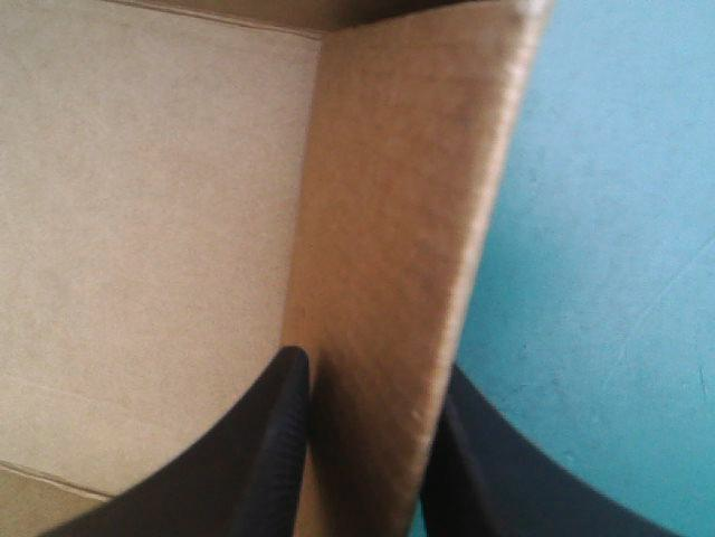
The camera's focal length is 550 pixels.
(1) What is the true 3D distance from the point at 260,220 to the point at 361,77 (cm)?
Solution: Somewhere around 7.4 centimeters.
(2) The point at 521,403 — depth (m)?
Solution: Around 0.178 meters.
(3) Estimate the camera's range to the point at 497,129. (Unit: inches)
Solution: Somewhere near 2.8 inches.
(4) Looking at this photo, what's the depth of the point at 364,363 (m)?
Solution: Close to 0.105 meters.
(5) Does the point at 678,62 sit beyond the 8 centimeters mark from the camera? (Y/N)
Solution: Y
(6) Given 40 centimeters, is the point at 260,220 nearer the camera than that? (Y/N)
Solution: Y
